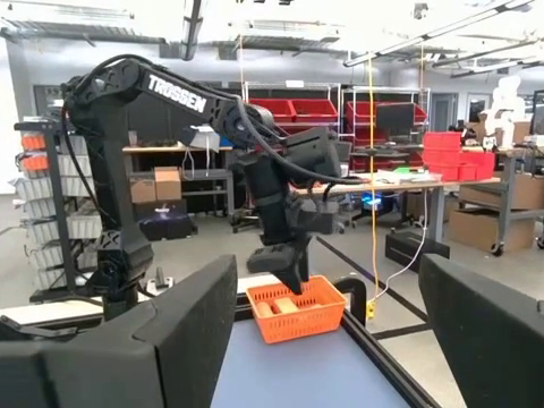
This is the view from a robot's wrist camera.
Of pixel (x=135, y=71) and pixel (x=355, y=126), the camera is closer to pixel (x=135, y=71).
Looking at pixel (x=525, y=188) and pixel (x=171, y=124), the one further back is pixel (x=171, y=124).
Pixel (x=392, y=68) is farther from the camera than pixel (x=32, y=236) by 3.11 metres.
